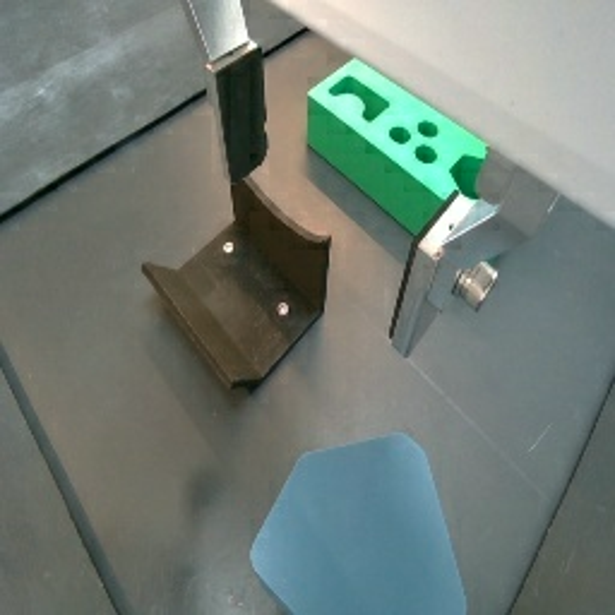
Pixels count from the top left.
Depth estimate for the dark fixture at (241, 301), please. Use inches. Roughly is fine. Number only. 13
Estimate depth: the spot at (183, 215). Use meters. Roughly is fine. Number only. 0.39
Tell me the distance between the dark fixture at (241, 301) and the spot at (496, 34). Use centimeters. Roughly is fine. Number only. 29
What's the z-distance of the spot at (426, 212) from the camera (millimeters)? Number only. 358
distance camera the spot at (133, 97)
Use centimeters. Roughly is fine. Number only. 44
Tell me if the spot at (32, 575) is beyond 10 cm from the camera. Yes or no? Yes.
